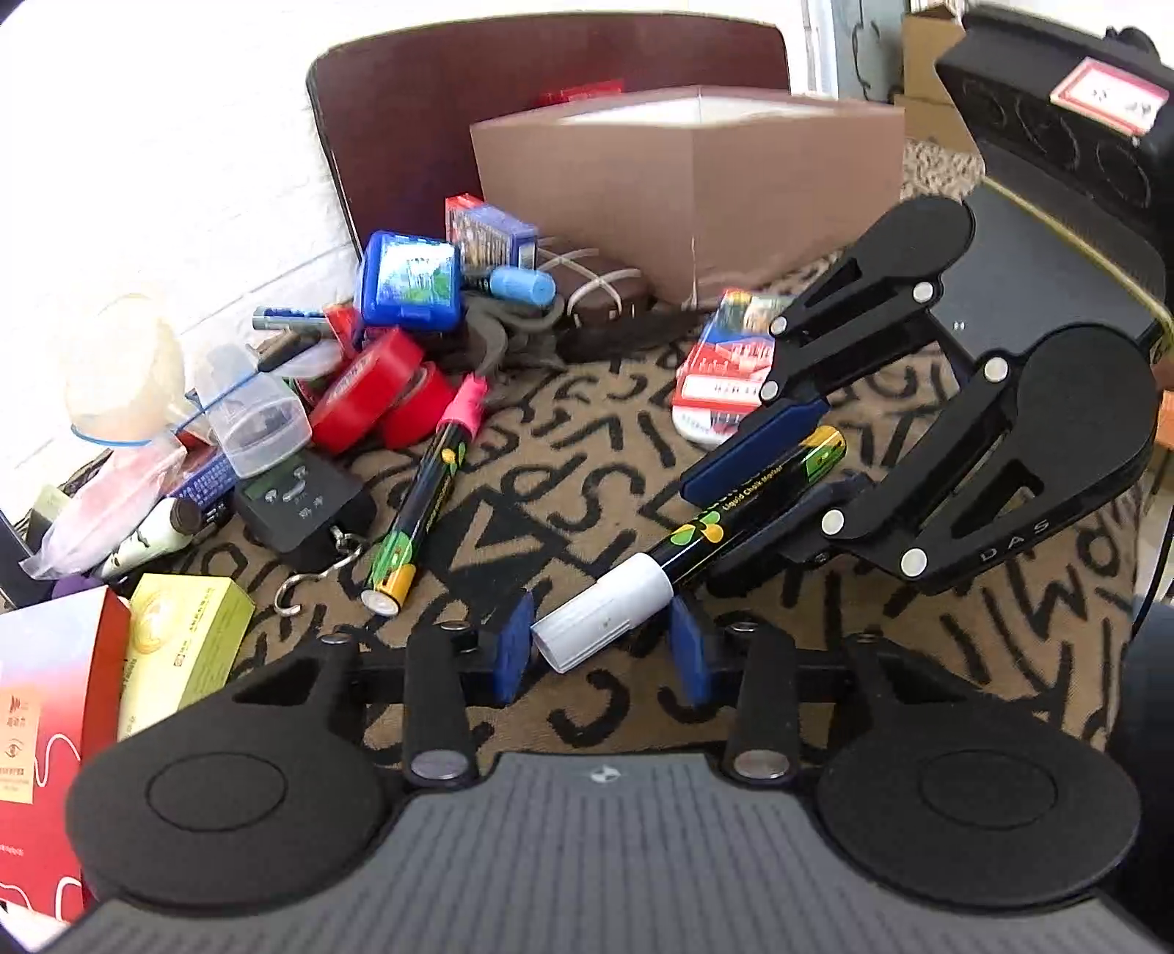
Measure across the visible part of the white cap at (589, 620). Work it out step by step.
True span ≈ 3.9 cm
Edges: (542, 652), (663, 571)
Span in the image = √((663 - 542)² + (652 - 571)²) = 146 px
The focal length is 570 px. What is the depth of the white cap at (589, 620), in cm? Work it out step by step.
Distance = focal length × true span / span in the image = 570 × 3.9 / 146 = 15.2 cm
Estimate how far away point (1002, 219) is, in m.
0.106
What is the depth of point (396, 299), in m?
0.258
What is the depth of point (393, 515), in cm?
22.3
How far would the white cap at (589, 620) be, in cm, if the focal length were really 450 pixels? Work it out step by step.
Distance = focal length × true span / span in the image = 450 × 3.9 / 146 = 12.0 cm
